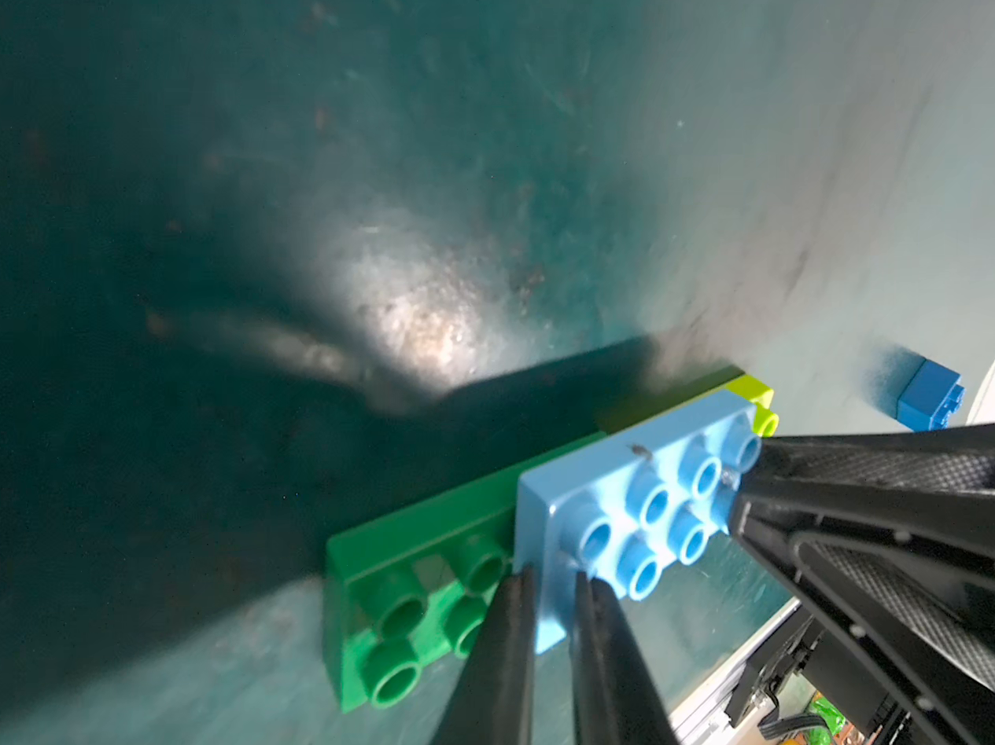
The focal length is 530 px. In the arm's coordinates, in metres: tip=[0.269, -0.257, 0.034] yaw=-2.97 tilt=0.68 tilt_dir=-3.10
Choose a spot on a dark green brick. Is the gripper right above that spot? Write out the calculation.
Dark green brick: at (417, 571)
Spot straight below the gripper: (563, 613)
Error right in the picture ~ -0.020 m
Error up in the picture ~ 0.016 m
Picture right, in the arm's axes = (cos(yaw), sin(yaw)) = (cos(-2.97), sin(-2.97)) = (-0.985, -0.171)
Picture up, in the arm's axes = (-sin(yaw), cos(yaw)) = (0.171, -0.985)
Move = error right * picture right + error up * picture up = -0.020 * (-0.985, -0.171) + 0.016 * (0.171, -0.985) = (0.022, -0.012) m
Target = tip + move = (0.269, -0.257) + (0.022, -0.012) = (0.291, -0.269) m
Length of the move = sqrt(0.022**2 + (-0.012)**2) = 0.025 m
Lined up (within 0.02 m)? 0.025 >= 0.02, so no
